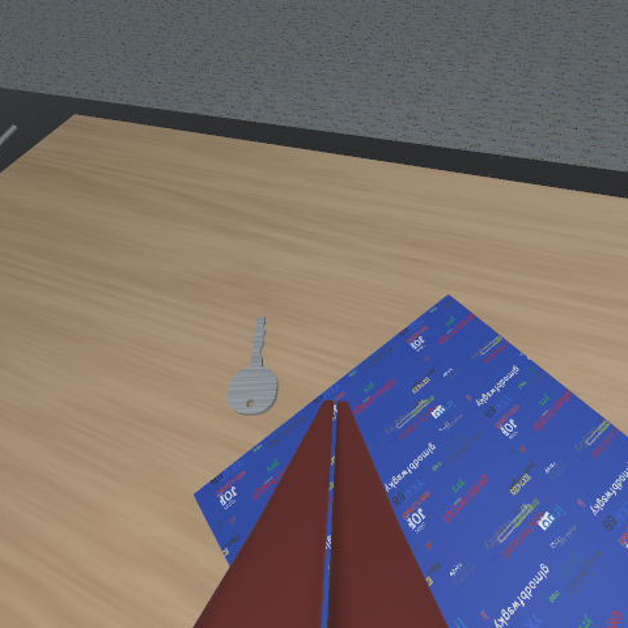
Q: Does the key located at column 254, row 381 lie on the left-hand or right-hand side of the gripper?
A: Left.
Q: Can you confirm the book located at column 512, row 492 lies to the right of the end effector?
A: Yes.
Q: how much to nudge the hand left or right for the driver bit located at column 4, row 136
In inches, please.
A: Left by 12.3in.
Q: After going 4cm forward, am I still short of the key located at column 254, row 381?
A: Yes.
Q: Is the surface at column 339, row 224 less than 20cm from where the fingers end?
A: Yes.
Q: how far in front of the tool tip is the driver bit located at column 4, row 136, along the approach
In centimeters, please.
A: 27.2cm.
